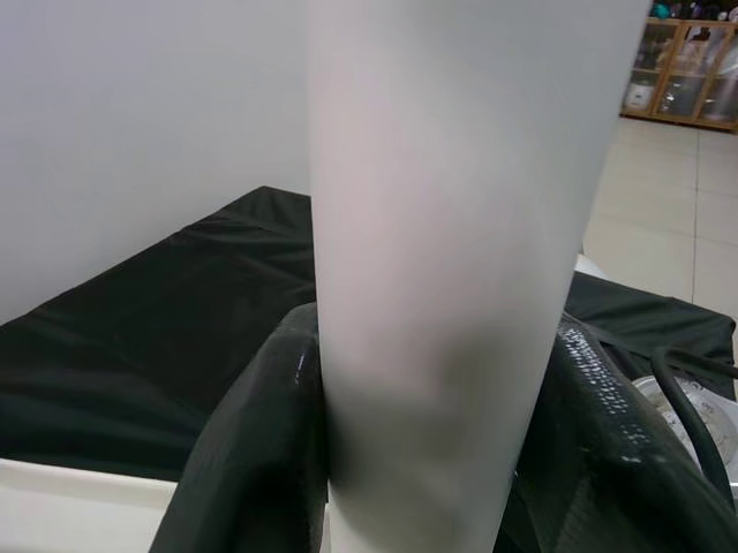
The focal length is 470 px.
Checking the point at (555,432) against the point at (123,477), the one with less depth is the point at (555,432).
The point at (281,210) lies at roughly 65.0 cm from the camera.
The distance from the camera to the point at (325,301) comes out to 6.2 cm.
